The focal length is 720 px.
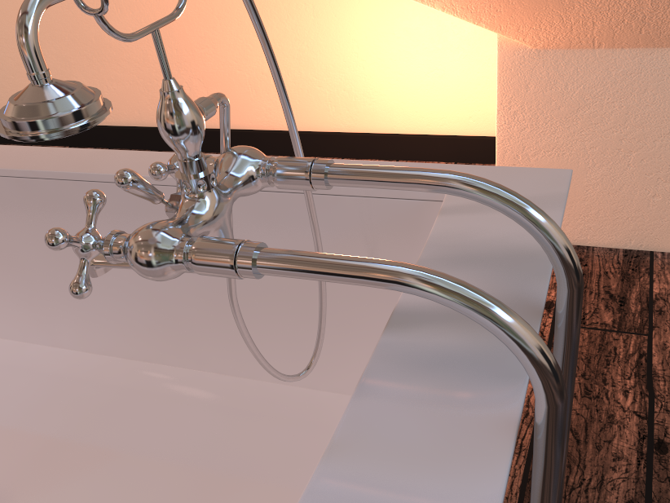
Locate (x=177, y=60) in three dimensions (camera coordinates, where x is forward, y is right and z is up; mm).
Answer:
(2755, -602, 727)

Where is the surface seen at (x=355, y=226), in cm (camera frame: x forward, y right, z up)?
(101, 3, 4)

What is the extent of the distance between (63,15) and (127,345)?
1976mm

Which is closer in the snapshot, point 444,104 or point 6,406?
point 6,406

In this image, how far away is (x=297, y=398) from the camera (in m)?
1.18

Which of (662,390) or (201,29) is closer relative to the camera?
(662,390)

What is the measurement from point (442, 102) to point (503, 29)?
79 cm

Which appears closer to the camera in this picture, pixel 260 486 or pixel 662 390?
pixel 260 486

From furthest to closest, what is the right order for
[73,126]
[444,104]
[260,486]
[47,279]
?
[444,104] > [47,279] > [260,486] > [73,126]

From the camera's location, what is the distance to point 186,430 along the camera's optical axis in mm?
1145

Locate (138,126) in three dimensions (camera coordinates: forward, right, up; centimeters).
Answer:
(300, -82, 52)

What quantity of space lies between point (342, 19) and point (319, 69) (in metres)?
0.21

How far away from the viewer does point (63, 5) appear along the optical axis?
9.12 feet

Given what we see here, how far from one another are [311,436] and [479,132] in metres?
1.66

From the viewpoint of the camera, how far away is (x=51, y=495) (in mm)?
1061

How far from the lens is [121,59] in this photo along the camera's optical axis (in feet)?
9.30

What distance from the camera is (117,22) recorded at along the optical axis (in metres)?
2.74

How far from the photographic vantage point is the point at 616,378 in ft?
5.14

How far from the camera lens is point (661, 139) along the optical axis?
178 centimetres

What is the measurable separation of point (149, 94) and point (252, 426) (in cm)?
207

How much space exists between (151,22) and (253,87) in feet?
1.48

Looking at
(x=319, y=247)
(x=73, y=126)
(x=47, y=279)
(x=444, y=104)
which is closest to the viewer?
(x=73, y=126)

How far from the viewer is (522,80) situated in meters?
1.81
